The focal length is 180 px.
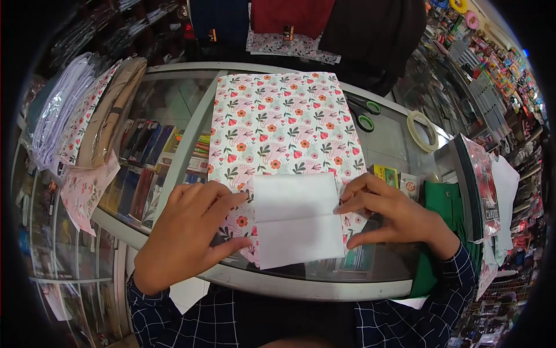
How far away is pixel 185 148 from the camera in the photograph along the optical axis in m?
0.237

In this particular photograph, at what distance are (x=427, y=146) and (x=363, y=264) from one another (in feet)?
1.066

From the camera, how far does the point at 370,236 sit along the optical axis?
7.65 inches

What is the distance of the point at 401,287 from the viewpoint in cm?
19.0

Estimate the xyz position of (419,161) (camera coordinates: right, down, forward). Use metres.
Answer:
(1.369, -0.177, 1.382)

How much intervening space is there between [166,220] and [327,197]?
7.62 inches

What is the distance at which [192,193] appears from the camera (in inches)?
6.53

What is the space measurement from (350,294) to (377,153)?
1694 millimetres

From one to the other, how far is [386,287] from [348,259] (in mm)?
207

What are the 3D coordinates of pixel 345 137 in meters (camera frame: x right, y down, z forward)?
(0.098, -0.066, 0.258)

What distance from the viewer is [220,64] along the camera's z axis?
299 millimetres

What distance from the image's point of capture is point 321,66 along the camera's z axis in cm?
157.0

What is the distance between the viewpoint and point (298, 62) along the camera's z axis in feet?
4.757

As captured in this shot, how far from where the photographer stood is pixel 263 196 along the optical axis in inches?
8.72

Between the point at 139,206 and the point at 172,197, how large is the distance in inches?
14.35

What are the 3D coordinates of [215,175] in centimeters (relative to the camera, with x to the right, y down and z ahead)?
(-8.8, -0.5, 22.4)

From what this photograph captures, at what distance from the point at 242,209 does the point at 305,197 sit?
8.0 centimetres

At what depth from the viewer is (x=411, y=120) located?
11.31 inches
